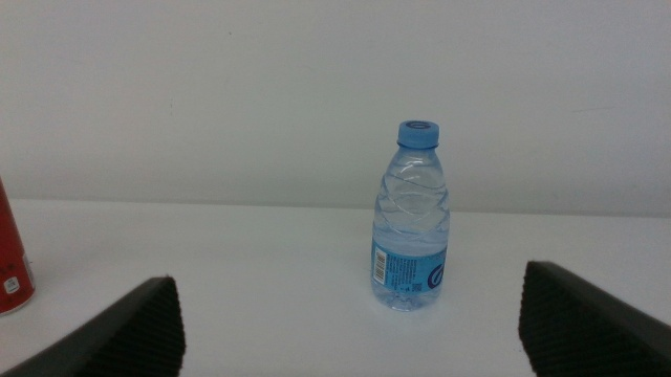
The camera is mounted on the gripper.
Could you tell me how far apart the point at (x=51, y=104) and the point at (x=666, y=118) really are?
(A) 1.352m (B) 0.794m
B
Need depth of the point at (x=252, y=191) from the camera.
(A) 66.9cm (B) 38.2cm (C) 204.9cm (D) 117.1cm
A
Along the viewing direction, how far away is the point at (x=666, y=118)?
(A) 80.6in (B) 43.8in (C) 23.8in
C
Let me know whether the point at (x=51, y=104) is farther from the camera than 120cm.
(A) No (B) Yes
A
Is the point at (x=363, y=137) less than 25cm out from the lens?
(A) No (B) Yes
A
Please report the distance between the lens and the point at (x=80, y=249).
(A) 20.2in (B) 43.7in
A
